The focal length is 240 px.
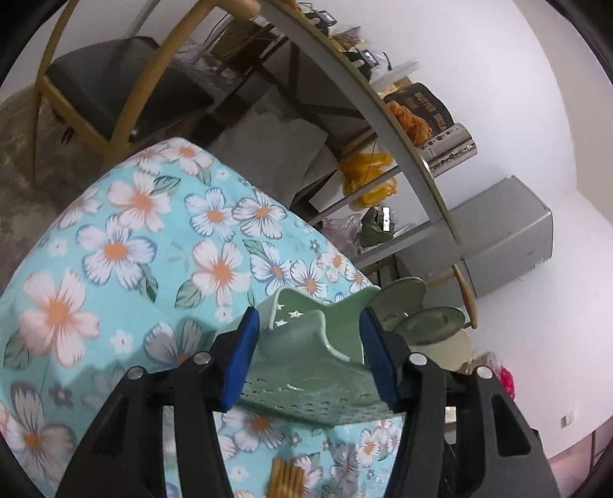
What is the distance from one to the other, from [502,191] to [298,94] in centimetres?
179.8

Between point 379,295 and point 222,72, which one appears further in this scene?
point 222,72

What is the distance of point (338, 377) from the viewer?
0.378 ft

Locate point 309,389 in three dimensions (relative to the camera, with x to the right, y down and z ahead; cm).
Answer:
(0.2, 8.2, 13.1)

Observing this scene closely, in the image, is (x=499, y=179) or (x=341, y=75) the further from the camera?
(x=499, y=179)

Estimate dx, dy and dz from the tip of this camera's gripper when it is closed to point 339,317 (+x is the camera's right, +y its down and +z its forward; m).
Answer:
(0.028, 0.016, 0.064)

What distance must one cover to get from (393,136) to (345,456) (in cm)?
58.1

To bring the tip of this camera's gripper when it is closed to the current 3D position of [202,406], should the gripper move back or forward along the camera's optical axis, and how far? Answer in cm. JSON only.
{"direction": "back", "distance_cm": 7.8}

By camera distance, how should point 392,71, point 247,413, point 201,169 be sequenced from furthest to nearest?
1. point 392,71
2. point 201,169
3. point 247,413

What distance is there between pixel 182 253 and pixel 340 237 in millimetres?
1219

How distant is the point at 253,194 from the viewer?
28.6cm

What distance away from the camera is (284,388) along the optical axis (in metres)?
0.13

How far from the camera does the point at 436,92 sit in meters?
1.17

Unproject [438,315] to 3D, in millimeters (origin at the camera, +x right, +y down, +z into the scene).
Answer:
(107, 48, 166)

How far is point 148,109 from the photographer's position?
0.30m

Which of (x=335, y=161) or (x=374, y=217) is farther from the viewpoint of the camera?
(x=374, y=217)

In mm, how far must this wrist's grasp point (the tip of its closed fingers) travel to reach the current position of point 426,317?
106

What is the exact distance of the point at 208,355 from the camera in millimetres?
75

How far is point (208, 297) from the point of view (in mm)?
199

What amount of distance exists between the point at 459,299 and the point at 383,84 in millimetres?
1701

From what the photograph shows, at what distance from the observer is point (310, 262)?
1.049 ft

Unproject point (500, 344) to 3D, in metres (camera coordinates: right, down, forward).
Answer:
(1.637, 0.739, 1.390)

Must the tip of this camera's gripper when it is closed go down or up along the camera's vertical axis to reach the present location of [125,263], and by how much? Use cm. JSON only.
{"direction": "up", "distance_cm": 3.0}

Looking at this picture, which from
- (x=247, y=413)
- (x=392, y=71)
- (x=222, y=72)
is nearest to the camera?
(x=247, y=413)

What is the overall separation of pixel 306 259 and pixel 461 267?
5.337ft

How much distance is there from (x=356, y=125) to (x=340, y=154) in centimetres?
25.8

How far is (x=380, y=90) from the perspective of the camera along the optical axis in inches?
30.64
